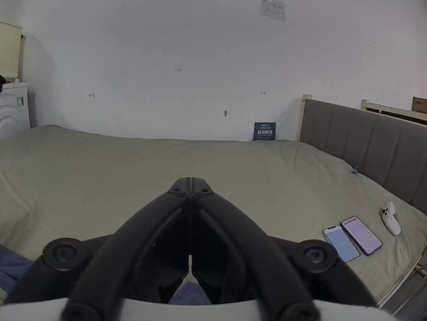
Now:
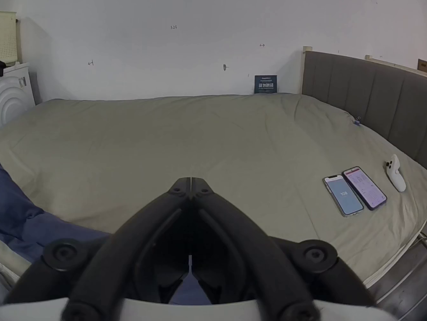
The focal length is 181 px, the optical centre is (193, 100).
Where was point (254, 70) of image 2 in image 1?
[254, 117]
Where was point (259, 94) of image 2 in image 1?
[258, 140]
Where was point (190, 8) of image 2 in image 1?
[196, 51]
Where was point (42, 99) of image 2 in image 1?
[38, 123]
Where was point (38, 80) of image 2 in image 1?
[36, 102]
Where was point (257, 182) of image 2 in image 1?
hidden
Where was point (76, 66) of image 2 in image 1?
[76, 95]
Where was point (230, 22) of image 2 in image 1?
[234, 68]
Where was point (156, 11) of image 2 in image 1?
[162, 51]
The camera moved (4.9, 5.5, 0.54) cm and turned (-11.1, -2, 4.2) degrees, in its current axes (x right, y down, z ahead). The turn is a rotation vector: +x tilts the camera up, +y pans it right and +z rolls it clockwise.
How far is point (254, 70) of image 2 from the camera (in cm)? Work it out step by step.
In image 1: (254, 117)
Lens distortion: small
With the camera's turn undone = (254, 117) rotated by (11.1, 2, -4.2) degrees = (261, 77)
Disparity in x = 261 - 254 = 7 px, too small to triangulate
Depth by eye ≈ 121.4 cm
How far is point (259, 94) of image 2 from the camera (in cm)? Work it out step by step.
In image 1: (258, 140)
Lens distortion: small
With the camera's turn undone = (258, 140) rotated by (11.1, 2, -4.2) degrees = (265, 100)
Disparity in x = 265 - 259 = 6 px, too small to triangulate
Depth by eye ≈ 120.4 cm
